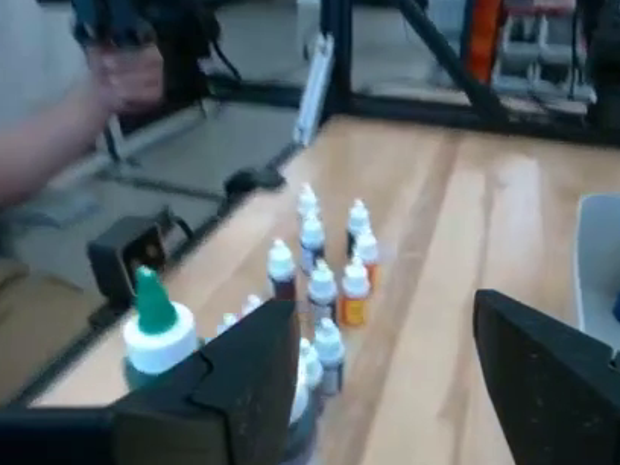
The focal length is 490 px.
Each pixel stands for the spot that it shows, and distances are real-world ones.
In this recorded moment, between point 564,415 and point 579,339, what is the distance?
0.044 ft

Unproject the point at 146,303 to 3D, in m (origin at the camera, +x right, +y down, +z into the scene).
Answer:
(-0.061, 0.027, 0.190)

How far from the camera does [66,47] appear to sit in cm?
219.5

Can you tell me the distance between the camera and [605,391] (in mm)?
61

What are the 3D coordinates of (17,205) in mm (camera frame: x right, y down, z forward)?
(-456, -42, 794)

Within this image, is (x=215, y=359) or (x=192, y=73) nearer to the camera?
(x=215, y=359)

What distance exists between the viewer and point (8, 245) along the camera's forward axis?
832 millimetres

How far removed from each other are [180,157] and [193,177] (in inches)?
11.81

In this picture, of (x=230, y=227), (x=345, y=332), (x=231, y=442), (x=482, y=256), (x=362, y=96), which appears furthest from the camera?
(x=362, y=96)

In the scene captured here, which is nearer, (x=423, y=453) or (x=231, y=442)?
(x=231, y=442)

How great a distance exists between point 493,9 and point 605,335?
7.236ft

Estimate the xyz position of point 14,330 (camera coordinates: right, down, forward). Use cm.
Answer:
(-38.2, 12.7, 66.1)

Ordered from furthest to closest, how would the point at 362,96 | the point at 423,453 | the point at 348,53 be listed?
the point at 362,96
the point at 348,53
the point at 423,453

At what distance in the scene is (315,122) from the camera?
0.633 meters

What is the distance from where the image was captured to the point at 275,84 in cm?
75.2

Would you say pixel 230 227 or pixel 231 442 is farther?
pixel 230 227

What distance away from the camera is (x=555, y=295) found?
1.158ft

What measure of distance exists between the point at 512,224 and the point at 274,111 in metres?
0.418

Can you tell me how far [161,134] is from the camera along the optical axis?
295.6 centimetres

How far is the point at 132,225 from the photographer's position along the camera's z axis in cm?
35.2

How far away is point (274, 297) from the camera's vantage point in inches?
13.90

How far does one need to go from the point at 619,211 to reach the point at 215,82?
0.611m
